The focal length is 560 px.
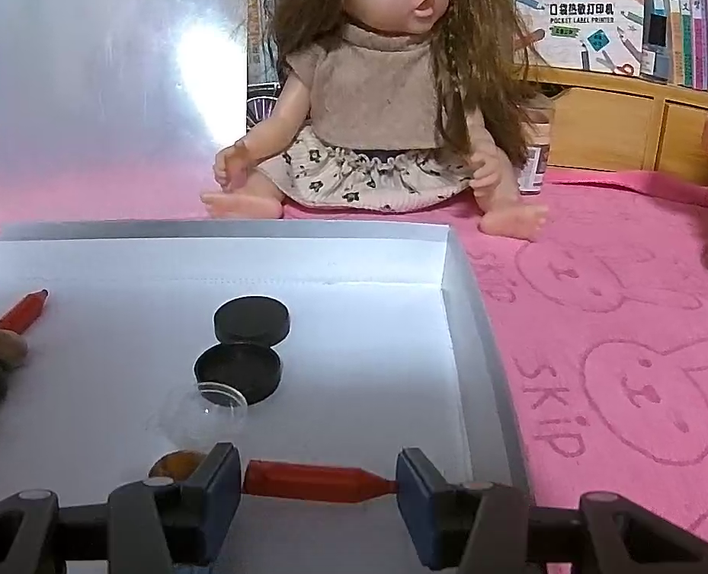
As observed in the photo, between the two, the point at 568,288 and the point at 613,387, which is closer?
the point at 613,387

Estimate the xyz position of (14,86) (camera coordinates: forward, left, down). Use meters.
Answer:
(0.359, 0.254, -0.158)

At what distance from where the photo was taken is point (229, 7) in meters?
0.373

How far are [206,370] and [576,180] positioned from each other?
0.347 m

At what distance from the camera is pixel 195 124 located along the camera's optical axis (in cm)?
37.9

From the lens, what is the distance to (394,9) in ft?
1.039

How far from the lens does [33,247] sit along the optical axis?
281mm

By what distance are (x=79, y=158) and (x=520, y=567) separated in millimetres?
400

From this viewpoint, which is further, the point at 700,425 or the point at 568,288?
the point at 568,288

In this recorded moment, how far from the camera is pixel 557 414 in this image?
21.0cm

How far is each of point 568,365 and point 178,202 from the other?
0.895 feet

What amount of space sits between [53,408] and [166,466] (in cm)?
7.4

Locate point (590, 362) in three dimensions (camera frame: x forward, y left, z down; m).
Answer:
(0.239, -0.107, 0.033)

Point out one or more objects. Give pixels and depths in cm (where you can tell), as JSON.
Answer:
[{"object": "shallow grey tray", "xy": [478, 325], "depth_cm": 20.7}, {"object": "clear lid", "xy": [206, 412]}, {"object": "red crayon", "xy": [317, 480], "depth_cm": 16.6}, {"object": "doll", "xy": [386, 73], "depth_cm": 35.0}]

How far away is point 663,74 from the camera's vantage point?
1.356 feet

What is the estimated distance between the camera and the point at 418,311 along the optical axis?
0.854 feet

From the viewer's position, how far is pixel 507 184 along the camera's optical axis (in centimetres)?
35.0
